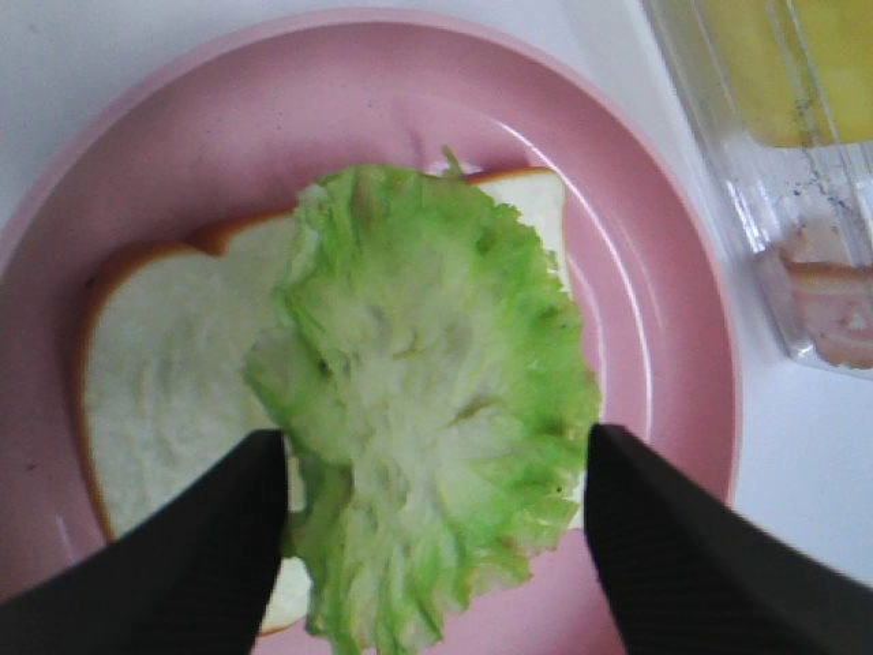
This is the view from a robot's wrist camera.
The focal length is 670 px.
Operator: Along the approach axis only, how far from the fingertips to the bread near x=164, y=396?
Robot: ~1 inch
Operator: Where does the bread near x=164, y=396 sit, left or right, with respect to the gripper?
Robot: left
